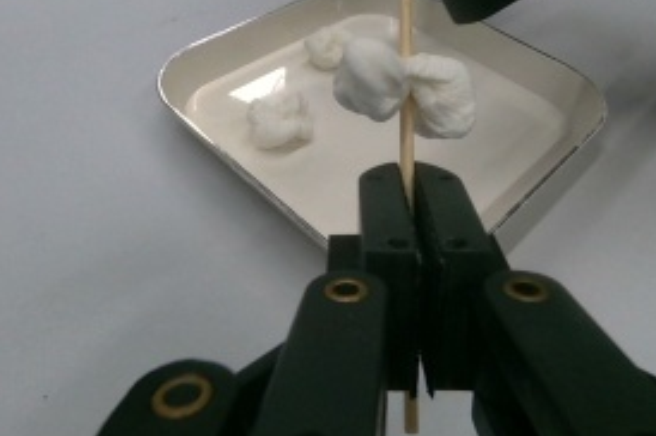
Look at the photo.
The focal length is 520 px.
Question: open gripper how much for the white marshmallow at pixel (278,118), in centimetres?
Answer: 2.4 centimetres

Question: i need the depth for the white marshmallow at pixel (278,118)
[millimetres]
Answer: Roughly 207 millimetres from the viewpoint.

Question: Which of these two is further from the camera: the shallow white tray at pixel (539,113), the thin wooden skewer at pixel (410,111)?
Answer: The shallow white tray is further.

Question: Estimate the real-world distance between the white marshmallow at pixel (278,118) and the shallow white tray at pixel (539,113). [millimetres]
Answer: Just about 121 millimetres.

